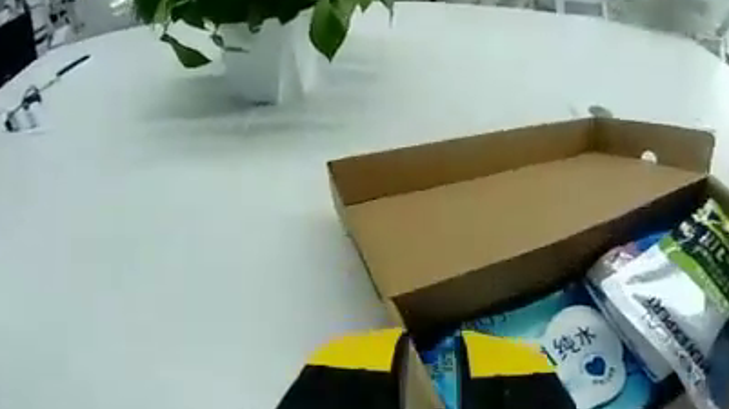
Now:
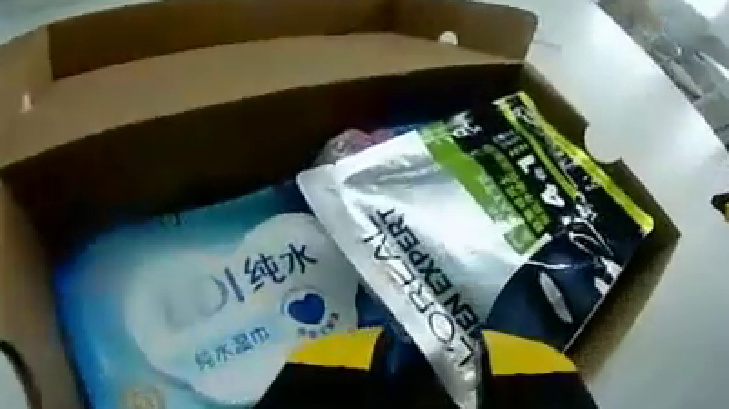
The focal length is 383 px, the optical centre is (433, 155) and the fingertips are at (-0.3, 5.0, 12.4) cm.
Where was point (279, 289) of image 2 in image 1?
[577, 357]
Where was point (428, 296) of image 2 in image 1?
[677, 346]
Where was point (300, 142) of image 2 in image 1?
[584, 258]
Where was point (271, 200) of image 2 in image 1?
[562, 299]
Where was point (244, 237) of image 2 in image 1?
[548, 325]
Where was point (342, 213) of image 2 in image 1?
[626, 303]
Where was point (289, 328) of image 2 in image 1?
[587, 380]
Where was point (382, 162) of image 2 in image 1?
[643, 268]
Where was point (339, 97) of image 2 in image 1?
[608, 226]
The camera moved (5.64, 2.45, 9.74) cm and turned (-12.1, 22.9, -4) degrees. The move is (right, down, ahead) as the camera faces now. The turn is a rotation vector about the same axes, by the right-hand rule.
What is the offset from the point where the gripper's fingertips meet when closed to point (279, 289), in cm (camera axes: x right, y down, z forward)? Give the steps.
Same point in image 1: (577, 357)
Lens distortion: too large to triangulate
Depth: about 14.3 cm
Right of the camera: about -6.4 cm
Down from the camera: about 5.6 cm
Offset = (right, down, depth) - fingertips = (-6.4, 5.6, 14.3) - (-0.3, 5.0, 12.4) = (-6.1, 0.6, 1.9) cm
Between the fingers? no
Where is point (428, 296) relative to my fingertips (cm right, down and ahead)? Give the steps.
Same point in image 1: (677, 346)
Lens distortion: too large to triangulate
Depth: about 13.0 cm
Right of the camera: about -0.2 cm
Down from the camera: about 5.0 cm
Offset = (right, down, depth) - fingertips = (-0.2, 5.0, 13.0) - (-0.3, 5.0, 12.4) = (0.1, 0.0, 0.6) cm
Between the fingers? maybe
